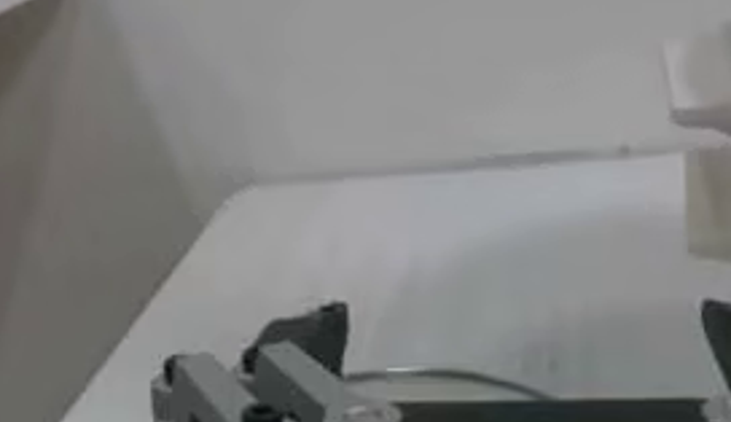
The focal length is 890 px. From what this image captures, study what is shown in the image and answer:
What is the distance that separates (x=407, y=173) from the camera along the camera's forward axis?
2.418ft

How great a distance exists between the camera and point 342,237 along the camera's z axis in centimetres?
66.5

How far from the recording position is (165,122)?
2.523ft

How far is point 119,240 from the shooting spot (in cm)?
83.5

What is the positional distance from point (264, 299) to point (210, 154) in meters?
0.207

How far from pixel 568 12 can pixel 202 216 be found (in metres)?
0.367

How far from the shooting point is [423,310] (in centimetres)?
56.3

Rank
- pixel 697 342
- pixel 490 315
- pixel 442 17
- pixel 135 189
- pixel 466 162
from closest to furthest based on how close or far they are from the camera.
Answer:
pixel 697 342
pixel 490 315
pixel 442 17
pixel 466 162
pixel 135 189

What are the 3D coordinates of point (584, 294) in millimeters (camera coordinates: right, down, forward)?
(136, 51, 542)

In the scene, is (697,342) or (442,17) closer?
(697,342)

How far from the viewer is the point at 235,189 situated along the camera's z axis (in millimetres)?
787

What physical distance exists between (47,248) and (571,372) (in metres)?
0.548

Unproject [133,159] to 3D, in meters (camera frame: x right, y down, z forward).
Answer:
(-0.198, -0.046, 0.792)

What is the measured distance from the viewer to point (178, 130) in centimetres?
77.1

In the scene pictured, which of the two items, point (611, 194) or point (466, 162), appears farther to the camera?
point (466, 162)

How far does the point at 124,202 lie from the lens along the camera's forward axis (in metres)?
0.815

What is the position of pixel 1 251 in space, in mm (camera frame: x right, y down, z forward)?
(-330, 34, 866)

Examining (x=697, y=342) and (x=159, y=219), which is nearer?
(x=697, y=342)

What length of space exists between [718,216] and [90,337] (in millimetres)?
690

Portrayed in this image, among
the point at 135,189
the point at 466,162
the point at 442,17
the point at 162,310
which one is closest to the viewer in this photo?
the point at 162,310

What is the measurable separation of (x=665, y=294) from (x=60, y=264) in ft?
1.860

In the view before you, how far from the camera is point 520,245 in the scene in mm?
604

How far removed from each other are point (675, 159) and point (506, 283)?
0.659 ft
